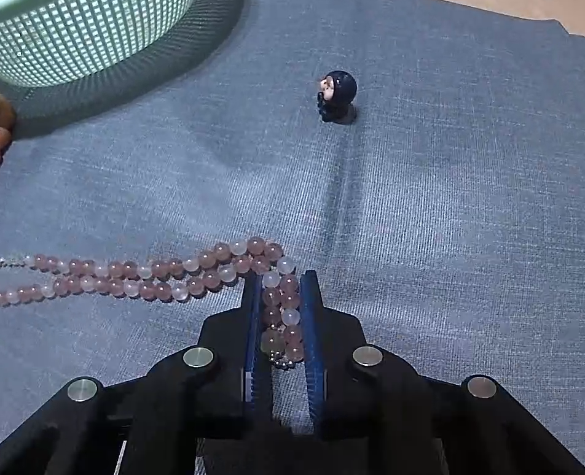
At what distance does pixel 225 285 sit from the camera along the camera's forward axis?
121mm

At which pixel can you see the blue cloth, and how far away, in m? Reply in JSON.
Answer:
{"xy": [458, 150], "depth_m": 0.139}

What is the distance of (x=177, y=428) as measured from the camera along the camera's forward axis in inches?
2.27

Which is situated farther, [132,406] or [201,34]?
[201,34]

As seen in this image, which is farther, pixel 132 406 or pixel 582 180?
pixel 582 180

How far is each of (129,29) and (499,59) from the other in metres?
0.197

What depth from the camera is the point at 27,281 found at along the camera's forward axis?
0.120m

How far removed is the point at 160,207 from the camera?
0.443 feet

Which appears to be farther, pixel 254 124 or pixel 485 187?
pixel 254 124

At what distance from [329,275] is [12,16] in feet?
0.535

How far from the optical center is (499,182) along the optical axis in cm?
13.0

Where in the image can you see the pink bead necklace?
(127, 277)

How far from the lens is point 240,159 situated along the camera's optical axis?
0.470 feet

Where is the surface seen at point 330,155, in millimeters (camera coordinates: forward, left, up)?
(142, -15, 31)

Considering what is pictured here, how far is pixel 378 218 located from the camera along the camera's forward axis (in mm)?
128

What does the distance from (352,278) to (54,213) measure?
12.1 cm

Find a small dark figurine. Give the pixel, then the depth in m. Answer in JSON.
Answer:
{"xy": [338, 96], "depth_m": 0.141}

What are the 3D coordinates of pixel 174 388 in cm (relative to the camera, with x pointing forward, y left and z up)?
(6.7, 2.2, -3.0)

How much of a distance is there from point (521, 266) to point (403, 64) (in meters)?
0.111

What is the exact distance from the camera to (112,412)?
6.3 cm
